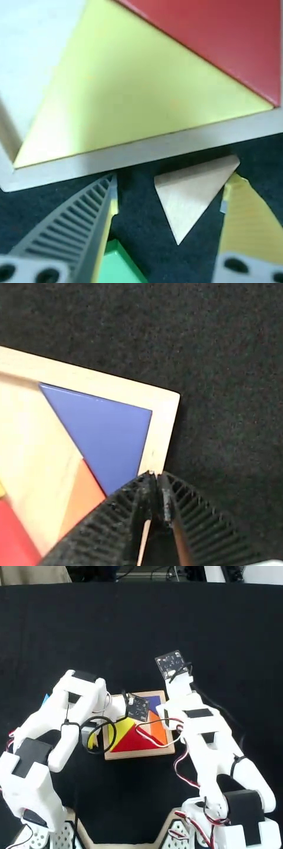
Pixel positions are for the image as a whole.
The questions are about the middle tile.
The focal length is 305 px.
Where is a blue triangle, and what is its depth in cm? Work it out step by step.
Location: (108, 431)
Edge pixels: (72, 440), (130, 405)
Size in pixels = sqrt((130 - 72)^2 + (440 - 405)^2) = 68 px
Physical size: about 2.9 cm
Depth = focal length * physical size / size in pixels = 305 * 2.9 / 68 = 13.0 cm
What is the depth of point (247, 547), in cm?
9.0
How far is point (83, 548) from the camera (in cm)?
8.8
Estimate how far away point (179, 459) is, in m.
0.14
